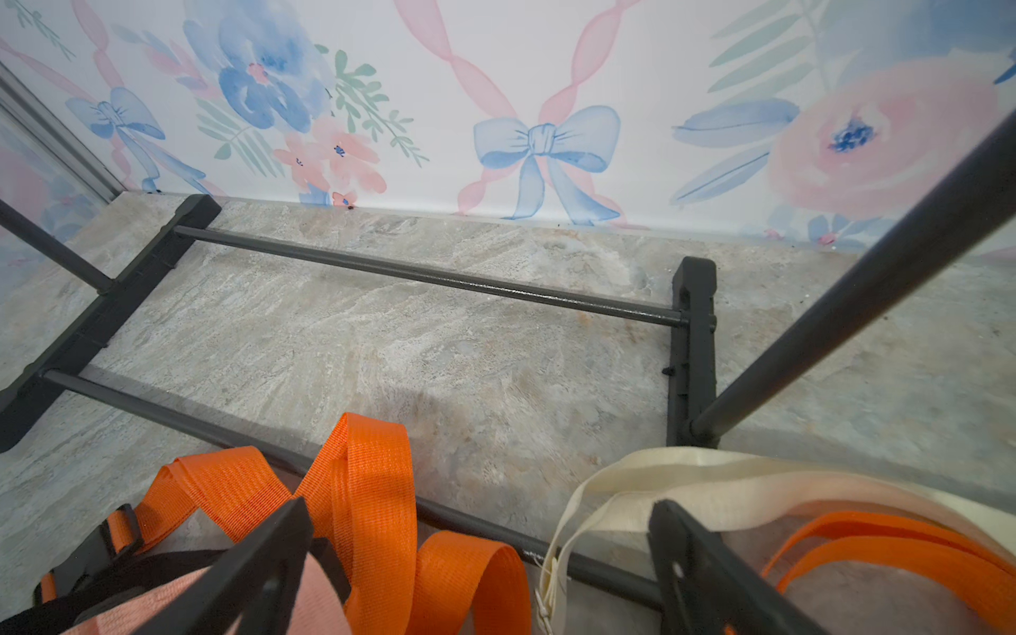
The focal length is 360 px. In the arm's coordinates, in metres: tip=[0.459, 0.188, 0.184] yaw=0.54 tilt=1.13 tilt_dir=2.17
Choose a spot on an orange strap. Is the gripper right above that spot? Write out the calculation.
Orange strap: at (414, 591)
Going straight down, the gripper lands at: (513, 571)
Gap right in the image ≈ -0.050 m
Gap up in the image ≈ -0.010 m
Image right, in the arm's axes = (cos(yaw), sin(yaw)) = (cos(0.54), sin(0.54)) = (0.858, 0.514)
Image up, in the arm's axes = (-sin(yaw), cos(yaw)) = (-0.514, 0.858)
Move = gap right × image right + gap up × image up = -0.050 × (0.858, 0.514) + (-0.010) × (-0.514, 0.858) = (-0.038, -0.034) m
Target = tip + move = (0.459, 0.188) + (-0.038, -0.034) = (0.421, 0.154) m
Distance to move = √((-0.038)² + (-0.034)²) = 0.051 m
Lined up (within 0.02 m)? 0.051 ≥ 0.02, so no
